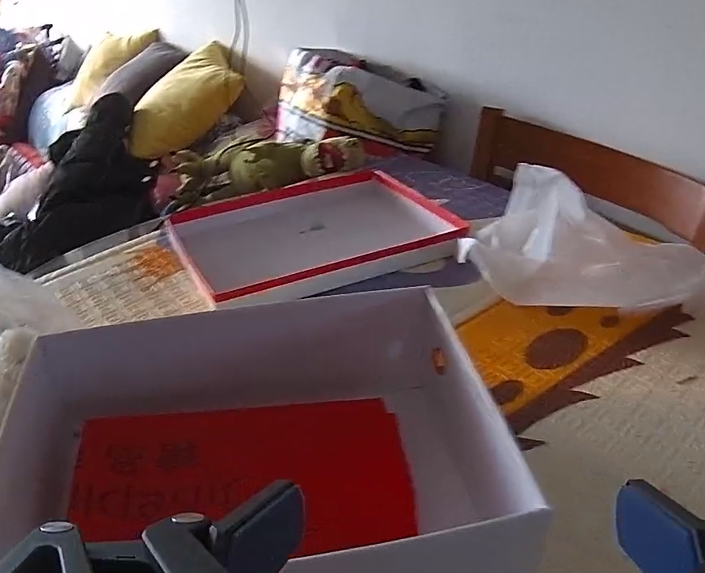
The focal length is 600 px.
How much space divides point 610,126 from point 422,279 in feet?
1.282

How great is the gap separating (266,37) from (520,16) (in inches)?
27.44

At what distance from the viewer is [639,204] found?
726 millimetres

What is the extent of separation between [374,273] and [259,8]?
3.200 feet

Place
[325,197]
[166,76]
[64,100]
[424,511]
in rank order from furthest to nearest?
[64,100]
[166,76]
[325,197]
[424,511]

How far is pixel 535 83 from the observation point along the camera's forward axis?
2.776 ft

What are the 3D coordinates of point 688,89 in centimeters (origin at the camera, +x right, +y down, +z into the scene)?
(42.3, -27.0, 66.5)

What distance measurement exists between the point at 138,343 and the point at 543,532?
0.962 ft

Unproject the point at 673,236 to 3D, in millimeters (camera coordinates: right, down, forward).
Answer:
(412, -73, 701)

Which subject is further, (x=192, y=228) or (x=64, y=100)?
(x=64, y=100)

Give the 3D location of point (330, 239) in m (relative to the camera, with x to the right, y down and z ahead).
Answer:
(-0.027, -0.055, 0.709)

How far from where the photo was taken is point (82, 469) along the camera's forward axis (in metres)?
0.357

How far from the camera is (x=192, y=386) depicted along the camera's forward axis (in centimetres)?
42.5

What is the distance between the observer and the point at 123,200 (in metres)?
1.252

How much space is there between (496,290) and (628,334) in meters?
0.143

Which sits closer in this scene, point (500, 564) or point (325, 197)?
point (500, 564)

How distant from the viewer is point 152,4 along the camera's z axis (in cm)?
171.7

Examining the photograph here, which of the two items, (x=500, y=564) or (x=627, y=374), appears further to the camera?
(x=627, y=374)

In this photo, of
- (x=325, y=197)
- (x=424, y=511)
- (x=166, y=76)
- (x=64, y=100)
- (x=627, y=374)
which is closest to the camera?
(x=424, y=511)

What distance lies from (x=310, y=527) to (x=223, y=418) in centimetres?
11.0

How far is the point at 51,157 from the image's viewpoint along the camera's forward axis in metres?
1.412

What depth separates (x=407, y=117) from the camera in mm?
974

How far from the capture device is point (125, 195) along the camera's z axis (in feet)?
4.176
